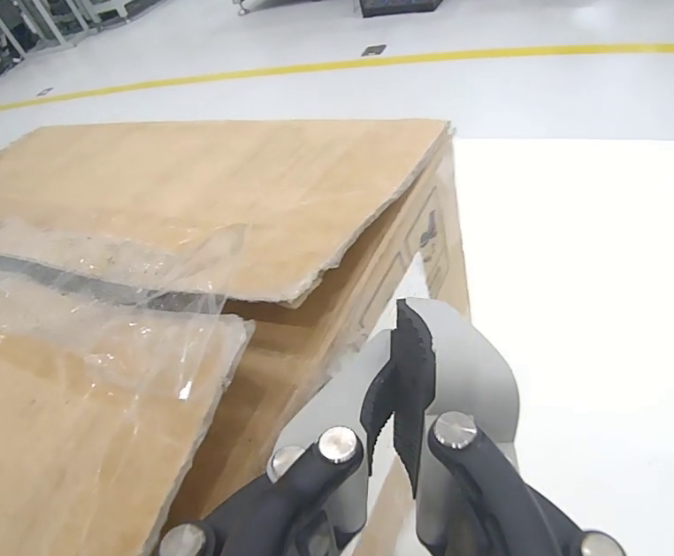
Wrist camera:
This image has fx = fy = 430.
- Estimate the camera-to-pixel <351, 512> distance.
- 0.08 m
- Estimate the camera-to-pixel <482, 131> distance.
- 1.55 m
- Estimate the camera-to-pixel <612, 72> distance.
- 1.58 m
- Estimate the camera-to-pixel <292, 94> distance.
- 2.19 m
